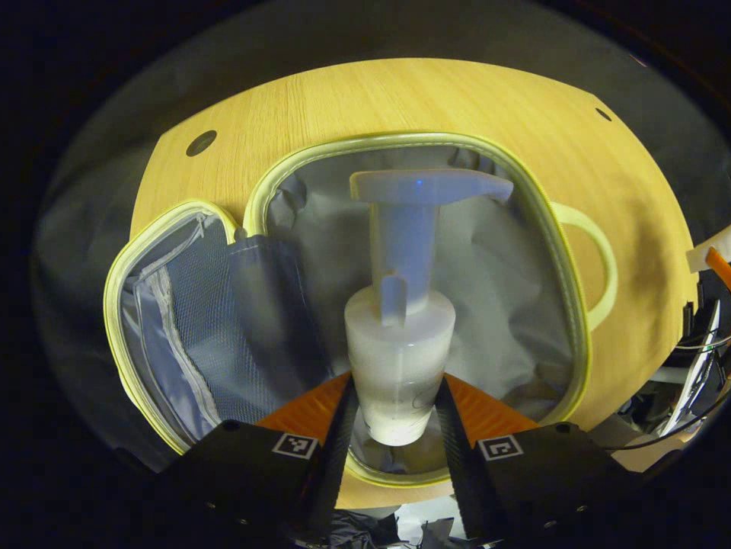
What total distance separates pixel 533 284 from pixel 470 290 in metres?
0.06

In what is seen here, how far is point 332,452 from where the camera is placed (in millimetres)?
67

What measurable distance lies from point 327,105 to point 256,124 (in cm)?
10.1

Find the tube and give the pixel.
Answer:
(722, 243)

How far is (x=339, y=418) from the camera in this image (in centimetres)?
9.3

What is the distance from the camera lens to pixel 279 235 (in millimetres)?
183

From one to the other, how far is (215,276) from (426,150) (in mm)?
214

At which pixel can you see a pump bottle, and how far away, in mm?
(400, 359), 86 mm

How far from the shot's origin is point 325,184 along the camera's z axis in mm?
197

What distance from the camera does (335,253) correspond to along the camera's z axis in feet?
0.69

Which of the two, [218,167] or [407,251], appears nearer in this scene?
[407,251]

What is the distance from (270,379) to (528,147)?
15.25 inches

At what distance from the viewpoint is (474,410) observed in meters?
0.09

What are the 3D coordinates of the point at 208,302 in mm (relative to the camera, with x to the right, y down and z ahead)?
(-141, 27, 183)

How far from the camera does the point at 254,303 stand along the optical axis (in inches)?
5.70

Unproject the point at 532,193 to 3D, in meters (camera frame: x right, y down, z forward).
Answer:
(0.133, -0.077, 0.154)

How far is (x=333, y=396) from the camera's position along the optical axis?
112 millimetres

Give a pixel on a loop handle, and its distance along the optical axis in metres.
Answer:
(597, 263), 0.190 metres

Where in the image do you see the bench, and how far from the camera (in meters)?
(383,98), 0.246 meters

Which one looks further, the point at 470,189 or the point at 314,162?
the point at 314,162

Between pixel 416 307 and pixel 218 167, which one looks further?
pixel 218 167
